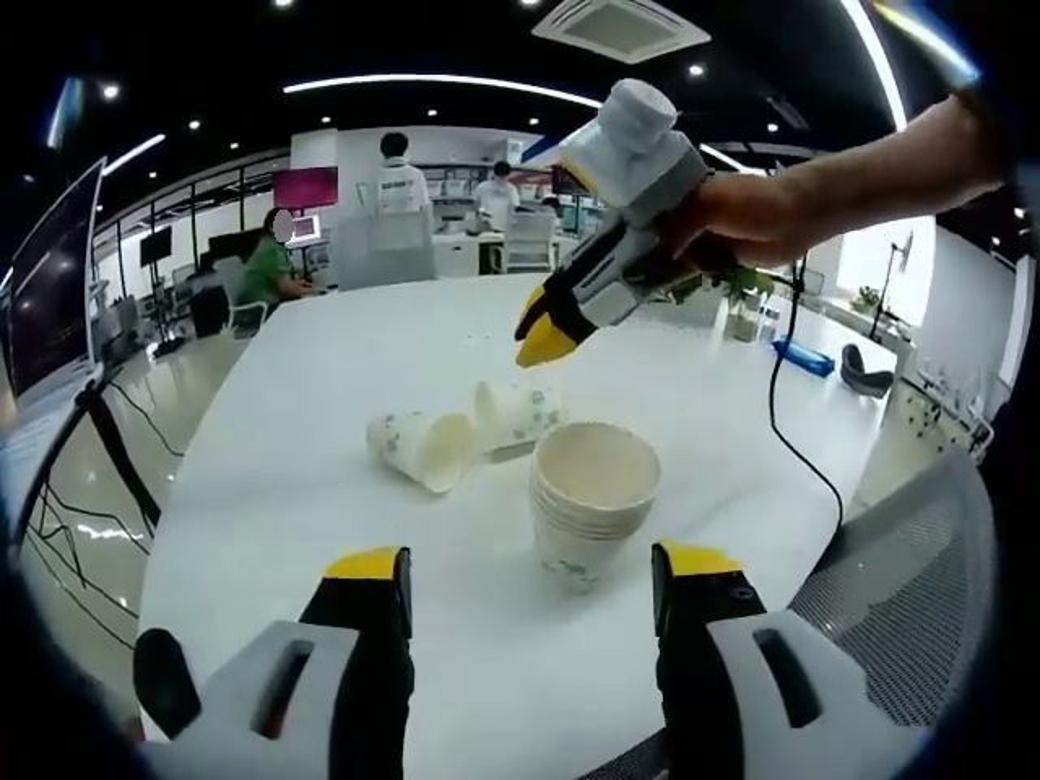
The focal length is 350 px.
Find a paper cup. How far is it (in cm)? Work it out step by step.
Location: (431, 447)
Edges: (421, 413), (421, 483)
Apparent size = 483 - 413 = 70 px
Physical size ≈ 6.0 cm
Depth = focal length × physical size / apparent size = 350 × 6.0 / 70 = 30.0 cm
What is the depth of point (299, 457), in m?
0.314
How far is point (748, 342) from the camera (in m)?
0.744
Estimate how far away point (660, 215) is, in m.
0.172
